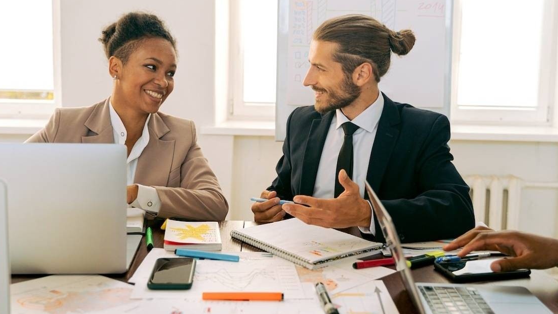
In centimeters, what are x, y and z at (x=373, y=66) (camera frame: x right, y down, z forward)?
(33, -32, 199)

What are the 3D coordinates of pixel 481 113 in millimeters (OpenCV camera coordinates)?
(1186, -257, 3337)

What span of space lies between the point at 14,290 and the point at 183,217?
25.6 inches

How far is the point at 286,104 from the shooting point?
293 cm

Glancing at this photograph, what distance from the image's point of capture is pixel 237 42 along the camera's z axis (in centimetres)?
334

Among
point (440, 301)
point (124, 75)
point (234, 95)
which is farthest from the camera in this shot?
point (234, 95)

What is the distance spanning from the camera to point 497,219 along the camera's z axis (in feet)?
9.98

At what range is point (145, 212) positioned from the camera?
162 centimetres

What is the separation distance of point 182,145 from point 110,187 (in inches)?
33.8

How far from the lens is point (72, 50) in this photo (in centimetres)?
304

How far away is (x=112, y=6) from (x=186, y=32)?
1.38 ft

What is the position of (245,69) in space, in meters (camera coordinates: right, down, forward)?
(-0.20, -0.52, 3.36)

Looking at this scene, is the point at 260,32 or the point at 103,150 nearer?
the point at 103,150

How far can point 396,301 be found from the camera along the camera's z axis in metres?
1.02

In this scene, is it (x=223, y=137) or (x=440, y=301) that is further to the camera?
(x=223, y=137)

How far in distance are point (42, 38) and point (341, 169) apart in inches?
90.6

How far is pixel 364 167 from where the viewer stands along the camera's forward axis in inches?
74.3

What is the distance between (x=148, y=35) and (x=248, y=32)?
1.39m

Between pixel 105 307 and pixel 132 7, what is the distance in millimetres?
2352

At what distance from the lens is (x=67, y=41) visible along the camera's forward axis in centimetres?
303

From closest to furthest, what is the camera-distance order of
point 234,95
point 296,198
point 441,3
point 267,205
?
1. point 296,198
2. point 267,205
3. point 441,3
4. point 234,95

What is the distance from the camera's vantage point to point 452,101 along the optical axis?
3309mm
